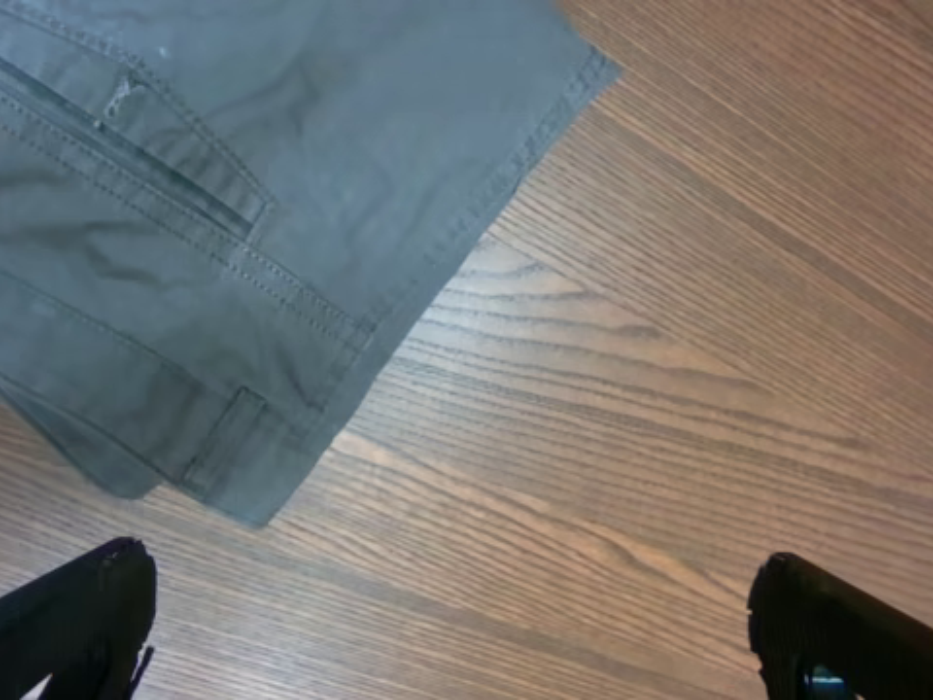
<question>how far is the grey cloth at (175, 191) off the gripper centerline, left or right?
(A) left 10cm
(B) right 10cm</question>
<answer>(A)</answer>
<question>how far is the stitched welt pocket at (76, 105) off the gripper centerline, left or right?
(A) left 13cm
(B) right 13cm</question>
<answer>(A)</answer>
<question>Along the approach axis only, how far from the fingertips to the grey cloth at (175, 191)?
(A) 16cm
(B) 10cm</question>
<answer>(A)</answer>
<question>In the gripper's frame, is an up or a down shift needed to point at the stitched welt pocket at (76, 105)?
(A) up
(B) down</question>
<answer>(A)</answer>
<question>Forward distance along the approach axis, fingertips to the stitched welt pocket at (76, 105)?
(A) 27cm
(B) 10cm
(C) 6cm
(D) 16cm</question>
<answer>(D)</answer>
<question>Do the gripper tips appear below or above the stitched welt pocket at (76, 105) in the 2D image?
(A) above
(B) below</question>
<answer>(B)</answer>
